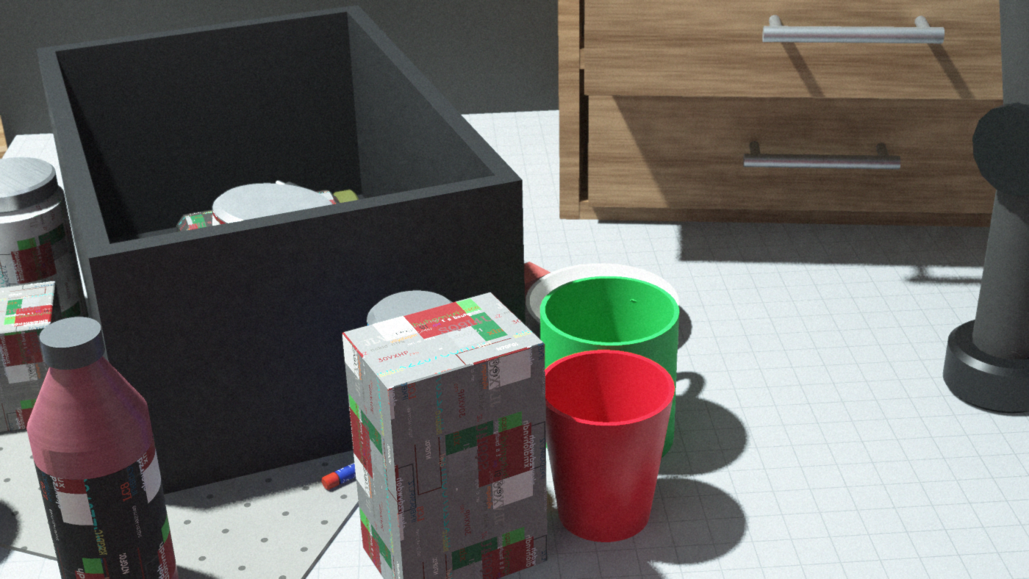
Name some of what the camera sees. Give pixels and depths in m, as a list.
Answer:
- box [450, 441]: 0.734 m

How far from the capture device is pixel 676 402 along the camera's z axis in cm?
94.9

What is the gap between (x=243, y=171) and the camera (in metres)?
1.185

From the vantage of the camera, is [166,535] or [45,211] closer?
[166,535]

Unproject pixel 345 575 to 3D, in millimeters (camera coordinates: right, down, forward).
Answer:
(-97, 165, 801)

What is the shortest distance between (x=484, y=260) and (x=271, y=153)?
14.86 inches

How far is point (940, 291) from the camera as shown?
42.29 inches

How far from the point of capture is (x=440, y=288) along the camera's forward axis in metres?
0.871

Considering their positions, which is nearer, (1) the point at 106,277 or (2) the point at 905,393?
(1) the point at 106,277

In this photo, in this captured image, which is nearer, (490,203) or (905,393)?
(490,203)

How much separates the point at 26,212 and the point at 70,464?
1.062 feet

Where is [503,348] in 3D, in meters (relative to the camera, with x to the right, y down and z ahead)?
(-0.006, 0.031, 0.731)

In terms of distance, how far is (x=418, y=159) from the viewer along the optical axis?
3.376ft

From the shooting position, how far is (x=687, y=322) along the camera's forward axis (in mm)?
1042

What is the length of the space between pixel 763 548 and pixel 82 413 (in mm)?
390

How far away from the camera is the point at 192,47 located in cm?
112.0

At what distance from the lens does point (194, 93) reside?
1138 millimetres

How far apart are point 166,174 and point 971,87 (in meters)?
0.640
